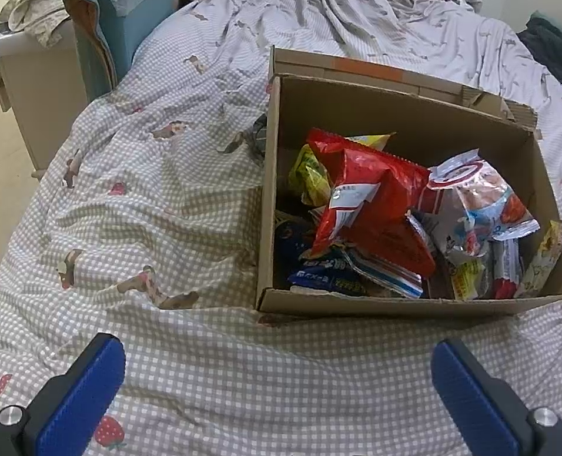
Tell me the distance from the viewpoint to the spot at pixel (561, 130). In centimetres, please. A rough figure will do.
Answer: 59 cm
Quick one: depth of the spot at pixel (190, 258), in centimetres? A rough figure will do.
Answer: 33 cm
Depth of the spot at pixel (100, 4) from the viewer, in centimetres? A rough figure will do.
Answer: 40 cm
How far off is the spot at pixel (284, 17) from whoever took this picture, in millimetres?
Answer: 920 mm
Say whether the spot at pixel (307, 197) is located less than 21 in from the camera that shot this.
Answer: yes
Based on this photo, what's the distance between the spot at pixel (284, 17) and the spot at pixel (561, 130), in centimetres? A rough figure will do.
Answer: 79 cm
